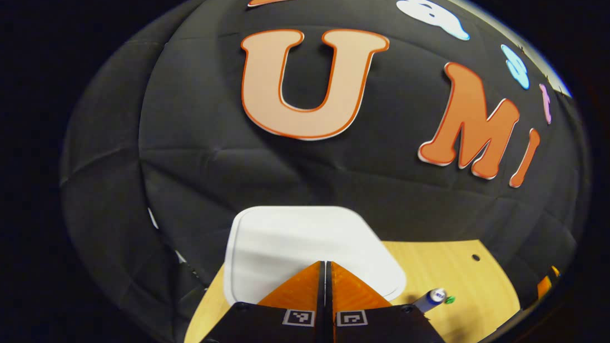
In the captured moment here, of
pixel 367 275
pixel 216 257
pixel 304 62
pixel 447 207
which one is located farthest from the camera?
pixel 216 257

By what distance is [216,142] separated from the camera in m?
0.442

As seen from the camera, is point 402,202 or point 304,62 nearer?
point 304,62

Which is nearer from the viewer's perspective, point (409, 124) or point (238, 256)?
point (238, 256)

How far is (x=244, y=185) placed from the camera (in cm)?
51.0

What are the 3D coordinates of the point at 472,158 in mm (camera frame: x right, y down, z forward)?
(476, -53, 335)

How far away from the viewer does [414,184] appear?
421 millimetres

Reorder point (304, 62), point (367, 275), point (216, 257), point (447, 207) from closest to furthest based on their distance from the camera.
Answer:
point (367, 275)
point (304, 62)
point (447, 207)
point (216, 257)

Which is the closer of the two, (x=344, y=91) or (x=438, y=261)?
(x=344, y=91)

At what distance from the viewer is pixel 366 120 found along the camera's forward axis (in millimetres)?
365

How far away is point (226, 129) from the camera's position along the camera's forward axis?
431mm

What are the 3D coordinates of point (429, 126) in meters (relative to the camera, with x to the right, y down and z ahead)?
(0.294, -0.130, 0.335)

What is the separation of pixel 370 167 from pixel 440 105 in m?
0.261

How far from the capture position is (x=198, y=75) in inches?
13.64

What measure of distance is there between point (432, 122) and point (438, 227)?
0.462 metres

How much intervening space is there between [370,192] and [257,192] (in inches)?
13.00

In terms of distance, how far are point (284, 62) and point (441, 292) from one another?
75.1cm

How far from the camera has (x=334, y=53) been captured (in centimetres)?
29.6

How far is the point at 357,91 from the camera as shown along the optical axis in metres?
0.328

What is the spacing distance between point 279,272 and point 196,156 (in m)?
0.437

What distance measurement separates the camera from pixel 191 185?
485 millimetres

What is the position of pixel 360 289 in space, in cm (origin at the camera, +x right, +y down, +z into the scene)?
(3.3, 8.7, 8.6)

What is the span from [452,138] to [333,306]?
18.89 inches
